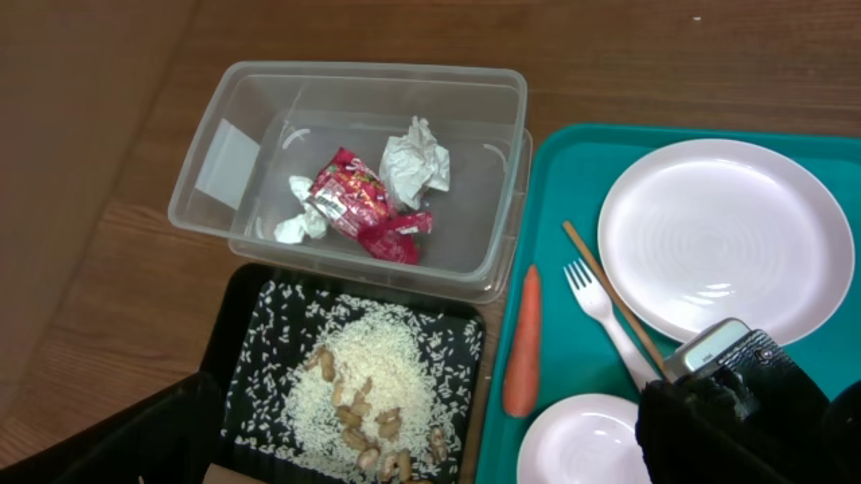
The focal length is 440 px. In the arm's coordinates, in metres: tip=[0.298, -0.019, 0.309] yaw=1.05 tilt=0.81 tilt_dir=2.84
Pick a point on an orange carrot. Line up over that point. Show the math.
Orange carrot: pixel (521, 382)
Spot straight below the gripper: (508, 395)
Gap right in the image: about 0.012 m
Gap up in the image: about 0.010 m
Image right, in the arm's axes = (cos(yaw), sin(yaw)) = (cos(1.05), sin(1.05)) = (0.498, 0.867)
Image up, in the arm's axes = (-sin(yaw), cos(yaw)) = (-0.867, 0.498)
Move = gap right * image right + gap up * image up = 0.012 * (0.498, 0.867) + 0.010 * (-0.867, 0.498) = (-0.003, 0.015) m
Goal = tip + move = (0.298, -0.019) + (-0.003, 0.015) = (0.295, -0.004) m
Distance to move = sqrt((-0.003)^2 + 0.015^2) = 0.015 m
Lined up already (within 0.02 m)? 0.015 < 0.02, so yes
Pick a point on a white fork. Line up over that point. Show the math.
White fork: pixel (589, 295)
Spot straight below the gripper: (508, 395)
Gap right in the image: about 0.074 m
Gap up in the image: about 0.084 m
Image right, in the arm's axes = (cos(yaw), sin(yaw)) = (cos(1.05), sin(1.05)) = (0.498, 0.867)
Image up, in the arm's axes = (-sin(yaw), cos(yaw)) = (-0.867, 0.498)
Move = gap right * image right + gap up * image up = 0.074 * (0.498, 0.867) + 0.084 * (-0.867, 0.498) = (-0.036, 0.106) m
Goal = tip + move = (0.298, -0.019) + (-0.036, 0.106) = (0.262, 0.087) m
Distance to move = sqrt((-0.036)^2 + 0.106^2) = 0.112 m
Lined up already (within 0.02 m)? 0.112 >= 0.02, so no
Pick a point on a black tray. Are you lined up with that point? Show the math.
Black tray: pixel (237, 457)
Spot straight below the gripper: (508, 395)
Gap right in the image: about -0.267 m
Gap up in the image: about -0.061 m
Image right, in the arm's axes = (cos(yaw), sin(yaw)) = (cos(1.05), sin(1.05)) = (0.498, 0.867)
Image up, in the arm's axes = (-sin(yaw), cos(yaw)) = (-0.867, 0.498)
Move = gap right * image right + gap up * image up = -0.267 * (0.498, 0.867) + (-0.061) * (-0.867, 0.498) = (-0.080, -0.262) m
Goal = tip + move = (0.298, -0.019) + (-0.080, -0.262) = (0.218, -0.281) m
Distance to move = sqrt((-0.080)^2 + (-0.262)^2) = 0.274 m
Lined up (within 0.02 m)? 0.274 >= 0.02, so no
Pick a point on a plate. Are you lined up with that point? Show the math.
Plate: pixel (724, 234)
Spot straight below the gripper: (508, 395)
Gap right in the image: about 0.190 m
Gap up in the image: about 0.132 m
Image right, in the arm's axes = (cos(yaw), sin(yaw)) = (cos(1.05), sin(1.05)) = (0.498, 0.867)
Image up, in the arm's axes = (-sin(yaw), cos(yaw)) = (-0.867, 0.498)
Move = gap right * image right + gap up * image up = 0.190 * (0.498, 0.867) + 0.132 * (-0.867, 0.498) = (-0.020, 0.230) m
Goal = tip + move = (0.298, -0.019) + (-0.020, 0.230) = (0.278, 0.211) m
Distance to move = sqrt((-0.020)^2 + 0.230^2) = 0.231 m
Lined up (within 0.02 m)? 0.231 >= 0.02, so no
